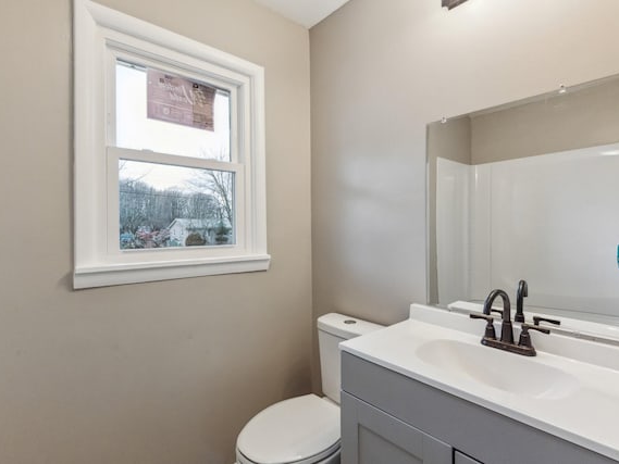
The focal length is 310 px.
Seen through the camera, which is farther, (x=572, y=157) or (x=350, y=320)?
(x=350, y=320)

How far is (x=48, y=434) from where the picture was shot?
1089mm

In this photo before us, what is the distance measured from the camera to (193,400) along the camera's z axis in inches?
55.9

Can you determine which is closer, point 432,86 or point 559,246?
point 559,246

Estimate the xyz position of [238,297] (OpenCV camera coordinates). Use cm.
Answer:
(-35, 33, 157)

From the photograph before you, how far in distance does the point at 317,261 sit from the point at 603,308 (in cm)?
122

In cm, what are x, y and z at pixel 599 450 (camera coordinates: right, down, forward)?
(55, 42, 61)

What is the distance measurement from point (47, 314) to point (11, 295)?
123 millimetres

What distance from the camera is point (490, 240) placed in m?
1.22

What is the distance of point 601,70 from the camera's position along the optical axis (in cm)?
96

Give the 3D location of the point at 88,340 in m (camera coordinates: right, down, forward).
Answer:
(-0.83, 0.41, 1.16)

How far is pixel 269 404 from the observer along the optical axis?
169 cm

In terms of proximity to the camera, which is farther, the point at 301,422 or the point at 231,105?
the point at 231,105

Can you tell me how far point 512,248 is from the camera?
45.7 inches

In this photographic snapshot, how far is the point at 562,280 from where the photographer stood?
1055 millimetres

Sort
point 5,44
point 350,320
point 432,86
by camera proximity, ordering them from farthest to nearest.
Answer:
point 350,320
point 432,86
point 5,44

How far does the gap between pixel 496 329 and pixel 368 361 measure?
1.61 feet

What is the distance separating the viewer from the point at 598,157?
0.99m

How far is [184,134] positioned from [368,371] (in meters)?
1.27

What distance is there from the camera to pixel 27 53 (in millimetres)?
1045

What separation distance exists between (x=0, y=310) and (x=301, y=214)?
1326 millimetres

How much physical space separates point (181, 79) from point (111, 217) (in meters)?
0.71

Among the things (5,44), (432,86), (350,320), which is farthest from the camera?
(350,320)
